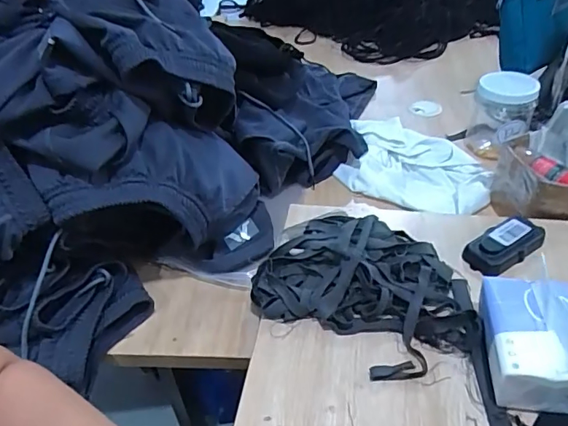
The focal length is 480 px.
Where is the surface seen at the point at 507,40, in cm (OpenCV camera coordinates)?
(39.8, -30.7, 86.7)

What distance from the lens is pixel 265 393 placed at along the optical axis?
47.7cm

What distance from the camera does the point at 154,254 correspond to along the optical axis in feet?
2.237

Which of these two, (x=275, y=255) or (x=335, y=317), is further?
(x=275, y=255)

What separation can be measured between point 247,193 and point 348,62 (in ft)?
2.063

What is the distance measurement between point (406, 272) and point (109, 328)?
1.192ft

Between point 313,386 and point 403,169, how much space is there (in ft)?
1.456

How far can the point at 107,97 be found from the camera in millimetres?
553

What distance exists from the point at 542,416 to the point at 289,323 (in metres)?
0.256

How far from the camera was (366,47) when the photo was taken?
1245 millimetres

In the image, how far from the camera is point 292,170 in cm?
77.7

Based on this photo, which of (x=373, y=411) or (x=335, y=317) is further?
(x=335, y=317)

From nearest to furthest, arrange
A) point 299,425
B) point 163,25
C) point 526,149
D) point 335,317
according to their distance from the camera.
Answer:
point 299,425 < point 335,317 < point 163,25 < point 526,149

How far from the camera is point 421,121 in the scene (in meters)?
0.975

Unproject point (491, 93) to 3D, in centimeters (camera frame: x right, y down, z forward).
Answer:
(33.3, -19.3, 78.4)

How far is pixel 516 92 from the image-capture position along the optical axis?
782 mm

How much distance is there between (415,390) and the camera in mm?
473

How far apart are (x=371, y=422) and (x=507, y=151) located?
444 millimetres

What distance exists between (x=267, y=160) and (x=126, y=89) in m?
0.256

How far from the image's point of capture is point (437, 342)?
0.515 meters

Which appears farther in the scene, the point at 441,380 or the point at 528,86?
the point at 528,86

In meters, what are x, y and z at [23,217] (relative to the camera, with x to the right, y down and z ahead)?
(-0.279, 0.005, 0.507)

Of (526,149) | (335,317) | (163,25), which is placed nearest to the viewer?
(335,317)
